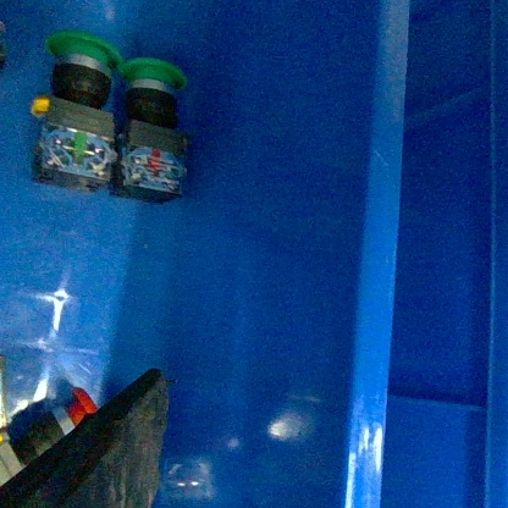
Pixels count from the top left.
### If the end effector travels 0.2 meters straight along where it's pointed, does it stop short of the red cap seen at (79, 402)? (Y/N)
N

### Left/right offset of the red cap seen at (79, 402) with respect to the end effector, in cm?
12.8 centimeters to the left

